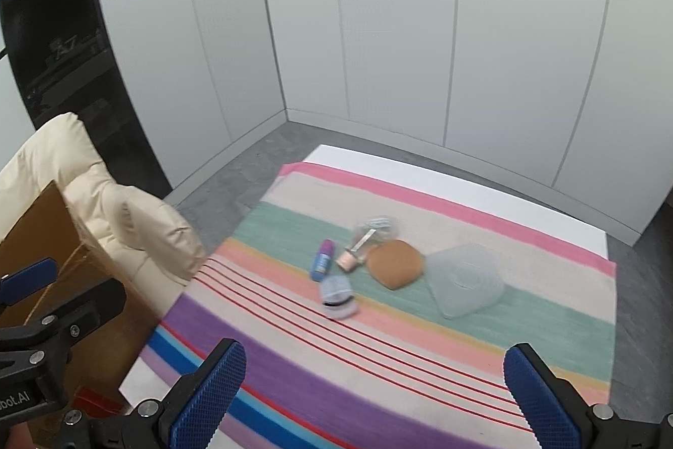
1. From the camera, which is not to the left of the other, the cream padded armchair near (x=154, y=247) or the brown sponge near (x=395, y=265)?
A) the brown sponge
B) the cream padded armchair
A
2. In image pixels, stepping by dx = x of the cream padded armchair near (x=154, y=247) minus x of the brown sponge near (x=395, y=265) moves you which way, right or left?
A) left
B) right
A
